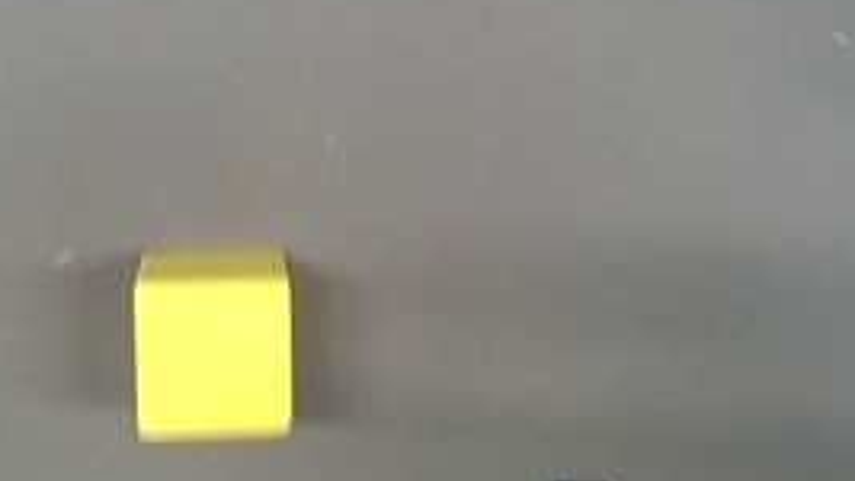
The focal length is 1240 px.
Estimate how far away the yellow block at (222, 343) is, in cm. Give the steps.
Real size ≈ 4.8 cm
Opposite edges: (135, 346), (289, 342)
Size in the image = √((289 - 135)² + (346 - 342)²) = 154 px
Depth = focal length × real size / size in the image = 1240 × 4.8 / 154 = 38.6 cm
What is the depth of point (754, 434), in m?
0.44
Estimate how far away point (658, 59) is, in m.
0.43
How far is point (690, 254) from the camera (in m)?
0.44
